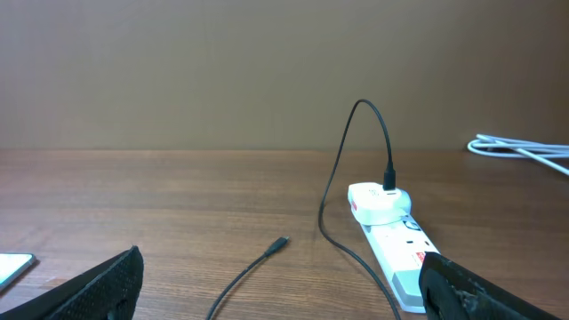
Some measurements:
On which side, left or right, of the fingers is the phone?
left
